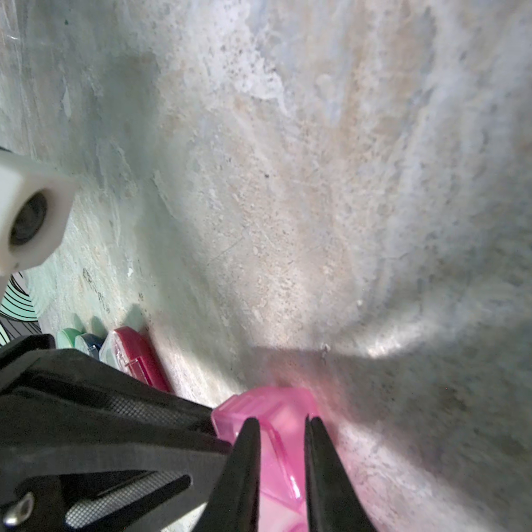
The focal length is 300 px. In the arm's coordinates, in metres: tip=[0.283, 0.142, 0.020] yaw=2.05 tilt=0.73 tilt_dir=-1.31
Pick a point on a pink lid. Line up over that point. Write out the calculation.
Pink lid: at (278, 405)
Where the gripper would land: (284, 424)
Gap right in the image ≈ -0.006 m
Gap up in the image ≈ 0.002 m
Image right, in the arm's axes = (cos(yaw), sin(yaw)) = (cos(2.05), sin(2.05)) = (-0.461, 0.887)
Image up, in the arm's axes = (-sin(yaw), cos(yaw)) = (-0.887, -0.461)
Move = gap right * image right + gap up * image up = -0.006 * (-0.461, 0.887) + 0.002 * (-0.887, -0.461) = (0.001, -0.006) m
Goal = tip + move = (0.283, 0.142) + (0.001, -0.006) = (0.284, 0.136) m
Length of the move = sqrt(0.001^2 + (-0.006)^2) = 0.006 m
Lined up before the move (within 0.02 m)? 0.006 < 0.02, so yes
